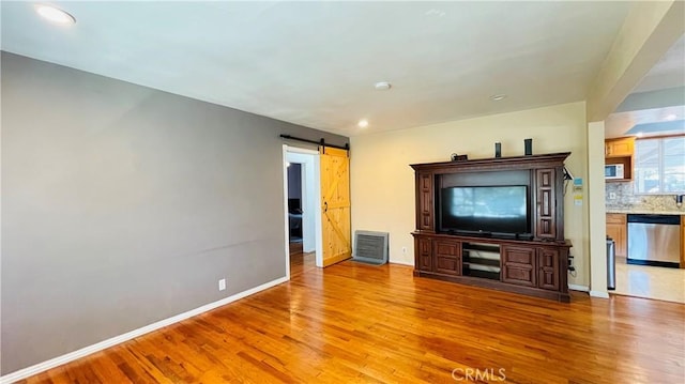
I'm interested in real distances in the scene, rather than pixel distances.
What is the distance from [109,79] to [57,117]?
22.1 inches

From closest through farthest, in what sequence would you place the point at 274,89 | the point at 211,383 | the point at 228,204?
the point at 211,383 < the point at 274,89 < the point at 228,204

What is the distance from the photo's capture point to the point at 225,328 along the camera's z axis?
3049mm

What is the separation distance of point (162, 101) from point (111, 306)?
2.10 meters

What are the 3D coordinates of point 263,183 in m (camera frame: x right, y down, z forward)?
(-1.14, -0.12, 4.25)

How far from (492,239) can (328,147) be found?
311cm

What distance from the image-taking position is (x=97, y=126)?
2715mm

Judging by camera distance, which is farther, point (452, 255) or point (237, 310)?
point (452, 255)

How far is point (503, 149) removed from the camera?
14.5 ft

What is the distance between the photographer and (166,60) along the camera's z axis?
2463 mm

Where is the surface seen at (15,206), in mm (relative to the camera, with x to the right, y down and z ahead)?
(-2535, 116, 2285)

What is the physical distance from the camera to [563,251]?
11.9 feet

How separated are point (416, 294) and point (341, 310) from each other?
3.59 feet

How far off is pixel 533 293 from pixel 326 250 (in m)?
3.21

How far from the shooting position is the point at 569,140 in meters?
3.98

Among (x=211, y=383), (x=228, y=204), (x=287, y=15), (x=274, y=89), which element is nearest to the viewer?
(x=287, y=15)

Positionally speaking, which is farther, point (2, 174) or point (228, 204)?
point (228, 204)

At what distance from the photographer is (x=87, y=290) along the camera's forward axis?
2637 mm

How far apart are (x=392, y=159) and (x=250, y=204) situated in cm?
275

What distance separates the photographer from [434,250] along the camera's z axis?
4559 millimetres

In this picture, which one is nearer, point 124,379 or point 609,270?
point 124,379

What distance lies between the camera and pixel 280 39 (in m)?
2.15

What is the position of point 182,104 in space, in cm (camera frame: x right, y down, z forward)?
(-181, -99, 334)
